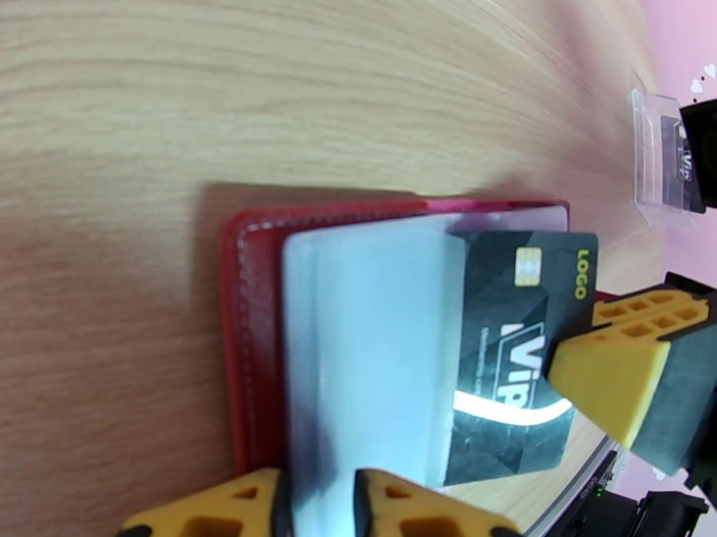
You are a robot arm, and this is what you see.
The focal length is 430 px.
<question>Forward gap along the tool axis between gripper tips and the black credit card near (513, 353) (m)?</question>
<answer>0.033 m</answer>
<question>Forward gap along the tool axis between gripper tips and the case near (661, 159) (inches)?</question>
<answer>8.1 in</answer>
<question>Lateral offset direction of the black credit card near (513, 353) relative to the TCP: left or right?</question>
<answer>Right</answer>
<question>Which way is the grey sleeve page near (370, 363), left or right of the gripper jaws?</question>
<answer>Right</answer>
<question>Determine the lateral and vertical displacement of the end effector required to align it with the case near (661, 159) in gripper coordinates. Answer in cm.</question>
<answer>Right 28.8 cm and up 5.4 cm</answer>
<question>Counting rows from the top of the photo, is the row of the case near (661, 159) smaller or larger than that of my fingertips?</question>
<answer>Smaller</answer>
